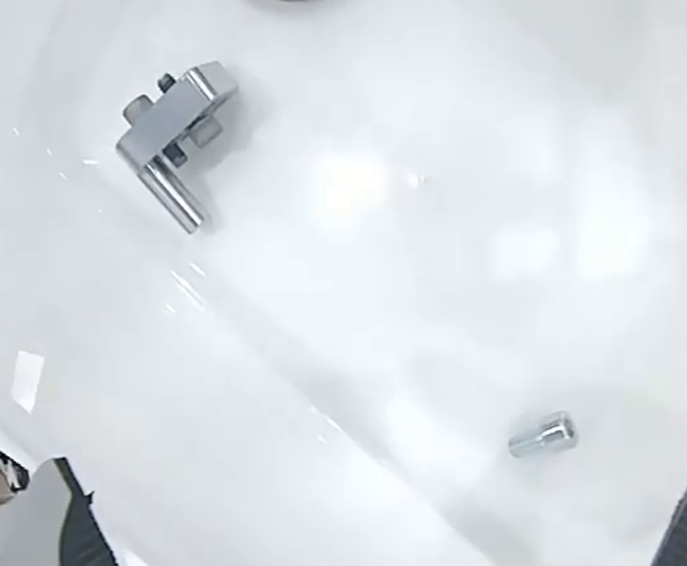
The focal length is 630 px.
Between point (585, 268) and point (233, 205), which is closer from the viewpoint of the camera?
point (585, 268)

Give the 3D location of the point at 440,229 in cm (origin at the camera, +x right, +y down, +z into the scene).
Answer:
(3.1, -1.6, 21.0)

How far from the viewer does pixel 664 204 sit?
0.185m

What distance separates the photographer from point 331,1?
21.1 cm

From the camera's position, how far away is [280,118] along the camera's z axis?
22.3cm

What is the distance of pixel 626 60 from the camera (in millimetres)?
183

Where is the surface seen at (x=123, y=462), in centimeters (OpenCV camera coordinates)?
(-9.2, 7.6, 26.5)

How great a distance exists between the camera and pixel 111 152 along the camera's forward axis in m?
0.248

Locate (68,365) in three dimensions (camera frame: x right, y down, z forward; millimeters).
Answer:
(-113, 36, 269)

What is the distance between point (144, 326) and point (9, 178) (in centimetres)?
7.6

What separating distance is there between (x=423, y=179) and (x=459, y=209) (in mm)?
15

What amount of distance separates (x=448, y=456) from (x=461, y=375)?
0.031 meters

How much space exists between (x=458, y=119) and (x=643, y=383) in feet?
0.340

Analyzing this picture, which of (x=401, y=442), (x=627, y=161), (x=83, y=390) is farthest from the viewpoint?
(x=83, y=390)

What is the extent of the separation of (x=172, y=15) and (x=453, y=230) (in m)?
0.119

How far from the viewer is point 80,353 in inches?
10.46

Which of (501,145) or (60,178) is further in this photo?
(60,178)

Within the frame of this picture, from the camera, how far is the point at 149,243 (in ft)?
0.814

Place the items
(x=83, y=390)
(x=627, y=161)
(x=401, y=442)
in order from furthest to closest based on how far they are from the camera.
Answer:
(x=83, y=390)
(x=401, y=442)
(x=627, y=161)

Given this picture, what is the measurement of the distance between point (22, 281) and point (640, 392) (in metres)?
0.239

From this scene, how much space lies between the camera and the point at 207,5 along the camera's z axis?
22.5 centimetres

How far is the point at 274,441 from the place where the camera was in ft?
0.795
